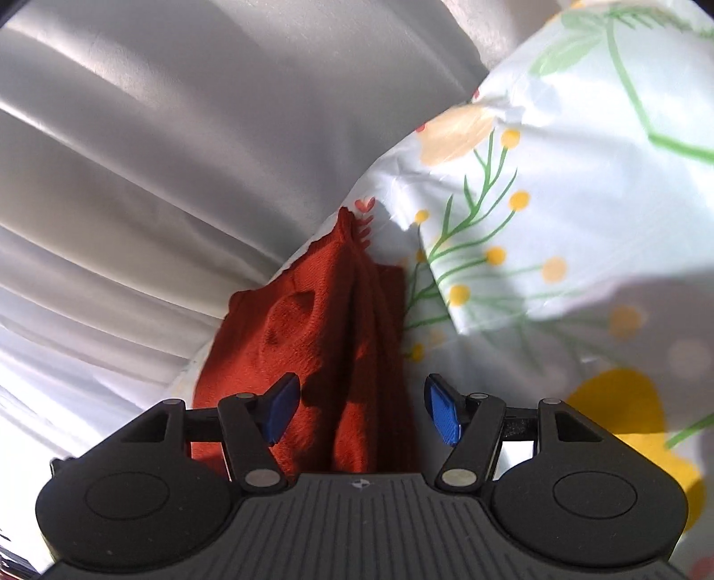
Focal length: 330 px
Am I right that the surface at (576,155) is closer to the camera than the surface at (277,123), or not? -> Yep
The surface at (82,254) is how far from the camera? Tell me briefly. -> It's about 31.9 centimetres away.
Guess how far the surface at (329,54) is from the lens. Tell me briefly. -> It's roughly 27.7 centimetres from the lens.
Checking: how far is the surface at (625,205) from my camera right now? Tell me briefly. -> 11.6 centimetres or so.
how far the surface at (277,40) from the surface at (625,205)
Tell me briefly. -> About 33.6 centimetres apart.
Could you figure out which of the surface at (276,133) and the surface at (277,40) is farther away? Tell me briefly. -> The surface at (276,133) sits farther back.
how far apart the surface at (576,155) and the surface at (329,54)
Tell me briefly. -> They're about 26.9 centimetres apart.
